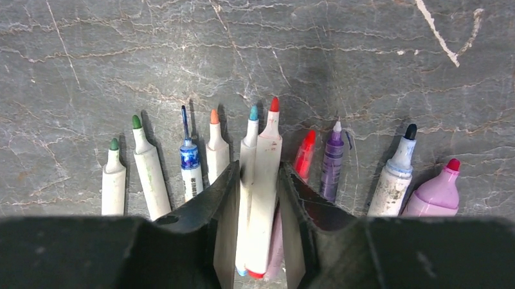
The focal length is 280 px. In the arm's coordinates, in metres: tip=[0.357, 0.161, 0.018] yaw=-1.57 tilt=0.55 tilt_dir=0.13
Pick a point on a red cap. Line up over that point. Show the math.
Red cap: at (454, 163)
Where the gripper would land: (259, 166)
Offset right in the image ≈ 0.099 m
Offset up in the image ≈ 0.007 m
Image right, in the arm's axes = (cos(yaw), sin(yaw)) = (cos(-1.57), sin(-1.57)) = (0.001, -1.000)
Image up, in the arm's axes = (-sin(yaw), cos(yaw)) = (1.000, 0.001)
Move = offset right × image right + offset up × image up = 0.099 × (0.001, -1.000) + 0.007 × (1.000, 0.001) = (0.007, -0.099) m
New position = tip + move = (0.357, 0.161) + (0.007, -0.099) = (0.364, 0.062) m
Distance to move = √(0.007² + (-0.099)²) = 0.099 m
Lined up before moving (within 0.02 m)? 0.099 ≥ 0.02, so no
